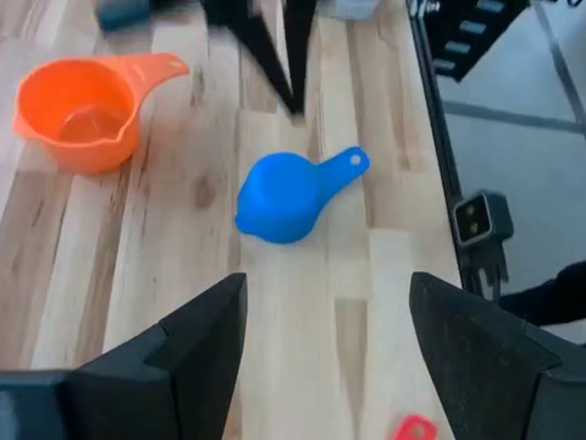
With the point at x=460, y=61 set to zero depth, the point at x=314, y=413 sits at -42 cm.
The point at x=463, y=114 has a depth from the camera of 179 cm.
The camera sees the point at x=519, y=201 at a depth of 165 cm.
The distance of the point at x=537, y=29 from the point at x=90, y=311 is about 273 cm.
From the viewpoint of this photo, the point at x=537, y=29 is 223 cm away.
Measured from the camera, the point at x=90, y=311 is 30 cm away.
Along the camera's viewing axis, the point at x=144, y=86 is 33 cm out.
